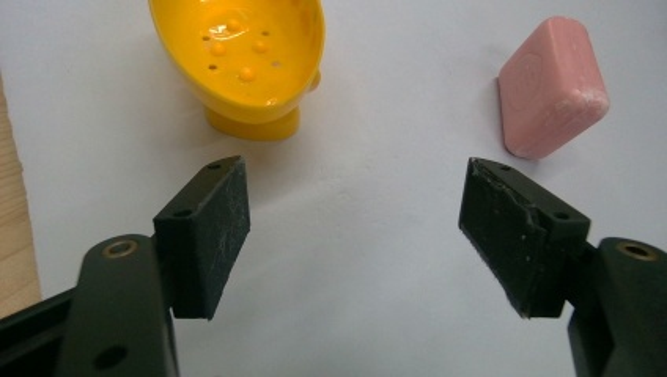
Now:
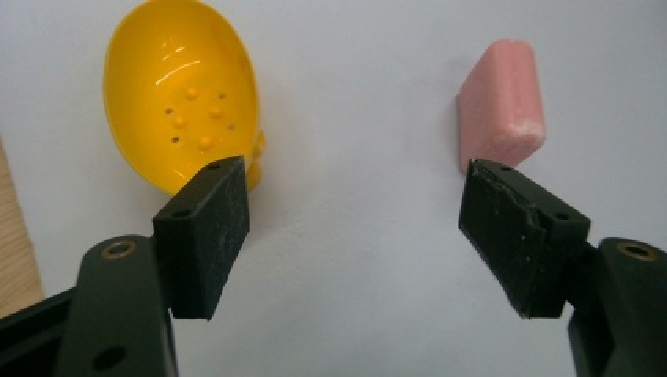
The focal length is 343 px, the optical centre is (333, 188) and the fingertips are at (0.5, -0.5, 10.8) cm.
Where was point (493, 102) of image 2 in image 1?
[553, 70]
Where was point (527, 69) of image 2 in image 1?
[584, 44]
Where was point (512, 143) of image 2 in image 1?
[576, 109]
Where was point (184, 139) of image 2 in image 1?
[223, 68]
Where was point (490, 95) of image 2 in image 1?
[547, 64]
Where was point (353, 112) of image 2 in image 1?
[394, 78]
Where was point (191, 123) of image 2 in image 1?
[231, 53]
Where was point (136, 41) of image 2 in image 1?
out of view
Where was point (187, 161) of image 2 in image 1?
[226, 89]
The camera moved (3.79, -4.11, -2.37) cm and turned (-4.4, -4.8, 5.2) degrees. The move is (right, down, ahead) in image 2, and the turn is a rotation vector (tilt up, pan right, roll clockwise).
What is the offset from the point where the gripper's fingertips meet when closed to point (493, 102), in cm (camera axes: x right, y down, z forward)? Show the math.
Match in image 1: (553, 70)
Lens distortion: small
Without the rotation = (553, 70) rotated by (4.4, 4.8, -5.2) degrees = (590, 8)
Disparity in x = 590 − 493 = 97 px
Pixels from centre = 590 − 333 = 257 px
Depth = (focal length × move right − pixels from centre × move ahead) / disparity = (343 × 3.79 − 257 × (-2.37)) / 97 = (1299.97 − (-609.09)) / 97 = 1909.06 / 97 = 19.7 cm
Right of the camera = (x − centre x) × depth / focal length = (493 − 333) × 19.7 / 343 = 9.2 cm
Down from the camera = (y − centre y) × depth / focal length = (102 − 188) × 19.7 / 343 = -4.9 cm
Offset = (right, down, depth) − fingertips = (9.2, -4.9, 19.7) − (0.5, -0.5, 10.8) = (8.7, -4.4, 8.9) cm
Between the fingers? no
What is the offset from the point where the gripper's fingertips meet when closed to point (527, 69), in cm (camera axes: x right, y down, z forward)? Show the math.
Match in image 1: (584, 44)
Lens distortion: small
Without the rotation = (584, 44) rotated by (4.4, 4.8, -5.2) degrees = (625, -26)
Disparity in x = 625 − 527 = 98 px
Pixels from centre = 625 − 333 = 292 px
Depth = (focal length × move right − pixels from centre × move ahead) / disparity = (343 × 3.79 − 292 × (-2.37)) / 98 = (1299.97 − (-692.04)) / 98 = 1992.01 / 98 = 20.3 cm
Right of the camera = (x − centre x) × depth / focal length = (527 − 333) × 20.3 / 343 = 11.5 cm
Down from the camera = (y − centre y) × depth / focal length = (69 − 188) × 20.3 / 343 = -7.0 cm
Offset = (right, down, depth) − fingertips = (11.5, -7.0, 20.3) − (0.5, -0.5, 10.8) = (11.0, -6.5, 9.5) cm
Between the fingers? no
